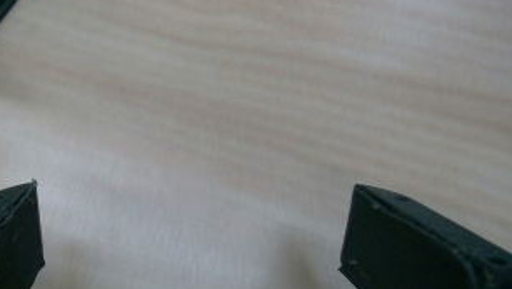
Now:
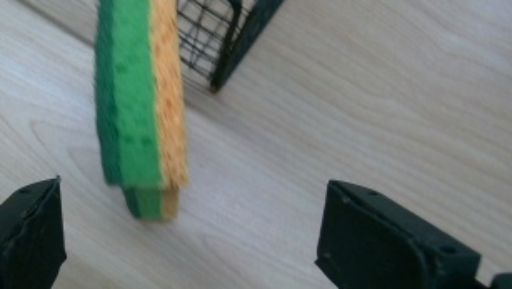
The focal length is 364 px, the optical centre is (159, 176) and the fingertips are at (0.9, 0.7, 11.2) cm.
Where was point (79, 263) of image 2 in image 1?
out of view
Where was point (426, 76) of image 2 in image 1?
out of view
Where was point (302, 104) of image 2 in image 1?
[107, 41]
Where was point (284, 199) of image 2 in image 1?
[89, 176]
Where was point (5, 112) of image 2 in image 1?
out of view
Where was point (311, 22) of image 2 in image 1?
out of view
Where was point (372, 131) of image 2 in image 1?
[214, 56]
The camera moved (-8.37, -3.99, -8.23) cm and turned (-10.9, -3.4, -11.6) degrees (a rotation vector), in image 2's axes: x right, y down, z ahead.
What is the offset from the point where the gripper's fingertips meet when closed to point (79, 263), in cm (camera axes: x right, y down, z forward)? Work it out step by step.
In image 1: out of view, so can't triangulate
Depth ≈ 19.5 cm
Right of the camera = (x - centre x) · depth / focal length = (79 - 159) · 19.5 / 364 = -4.3 cm
Down from the camera = (y - centre y) · depth / focal length = (263 - 176) · 19.5 / 364 = 4.7 cm
Offset = (right, down, depth) - fingertips = (-4.3, 4.7, 19.5) - (0.9, 0.7, 11.2) = (-5.2, 4.0, 8.3) cm
Between the fingers? no
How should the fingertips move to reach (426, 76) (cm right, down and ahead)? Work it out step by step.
In image 1: out of view, so can't triangulate
Depth ≈ 21.8 cm
Right of the camera ≈ 16.2 cm
Down from the camera ≈ -6.1 cm
Offset = (right, down, depth) - fingertips = (16.2, -6.1, 21.8) - (0.9, 0.7, 11.2) = (15.3, -6.8, 10.6) cm
Between the fingers? no
